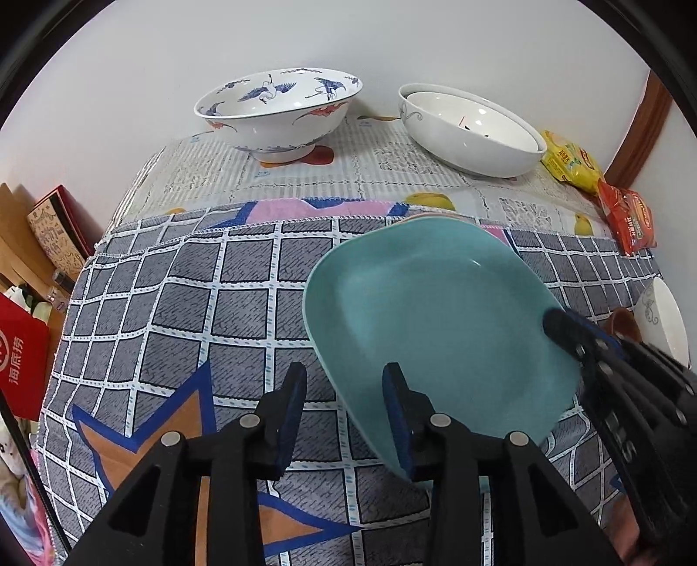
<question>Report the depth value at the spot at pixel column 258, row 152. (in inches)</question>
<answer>7.8 in</answer>
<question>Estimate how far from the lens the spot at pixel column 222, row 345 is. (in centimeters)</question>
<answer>13.4 cm</answer>
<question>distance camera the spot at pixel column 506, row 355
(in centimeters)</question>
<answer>13.2 cm</answer>
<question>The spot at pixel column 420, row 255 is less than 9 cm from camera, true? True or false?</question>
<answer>false</answer>
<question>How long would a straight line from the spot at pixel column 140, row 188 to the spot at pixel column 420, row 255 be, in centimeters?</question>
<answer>29.4 cm</answer>
